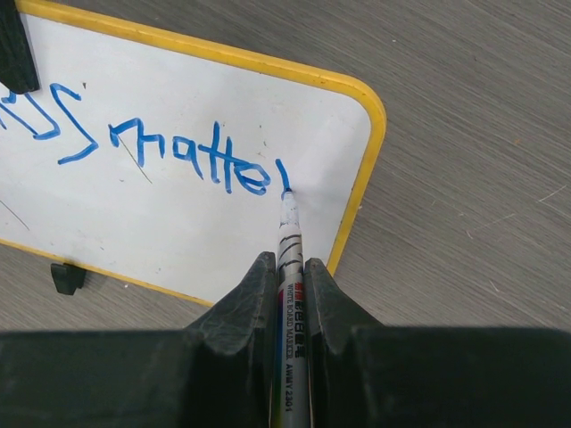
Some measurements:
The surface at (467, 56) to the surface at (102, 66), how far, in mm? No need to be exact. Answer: 301 millimetres.
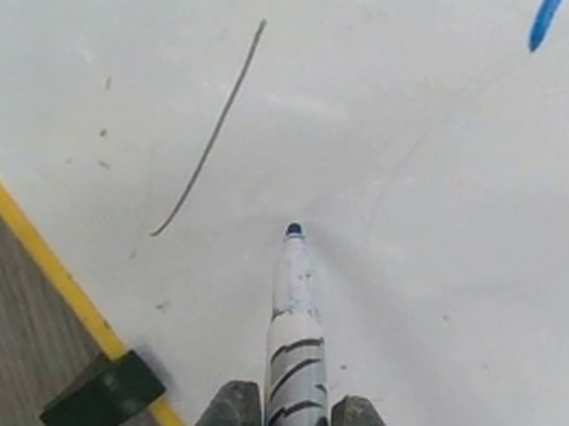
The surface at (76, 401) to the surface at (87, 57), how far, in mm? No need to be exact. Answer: 86 millimetres.
